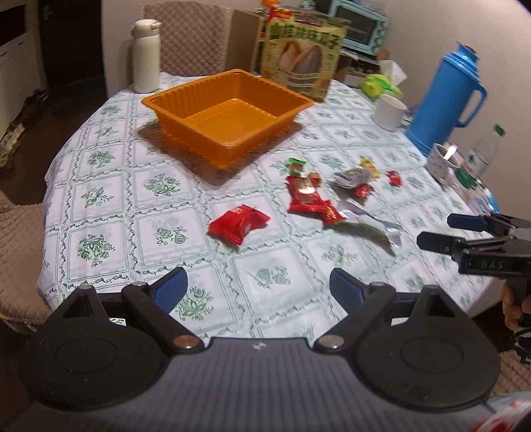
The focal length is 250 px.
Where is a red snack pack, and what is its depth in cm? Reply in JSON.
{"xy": [235, 224], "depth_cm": 29.3}
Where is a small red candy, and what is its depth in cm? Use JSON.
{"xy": [395, 180], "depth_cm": 44.4}
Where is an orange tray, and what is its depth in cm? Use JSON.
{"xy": [224, 114], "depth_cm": 49.3}
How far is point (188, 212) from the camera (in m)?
0.320
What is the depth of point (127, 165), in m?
0.350
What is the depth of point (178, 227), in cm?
30.2
